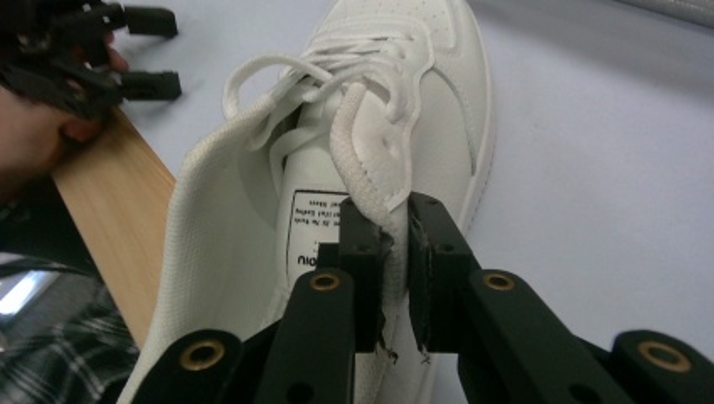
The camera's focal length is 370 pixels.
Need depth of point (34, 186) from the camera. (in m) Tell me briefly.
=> 0.349 metres or so.
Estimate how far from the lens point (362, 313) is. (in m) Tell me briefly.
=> Its depth is about 0.079 metres.
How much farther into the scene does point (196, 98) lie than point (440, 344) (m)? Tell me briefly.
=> 0.216 metres, approximately.
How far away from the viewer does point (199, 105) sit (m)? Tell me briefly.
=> Roughly 0.289 metres.
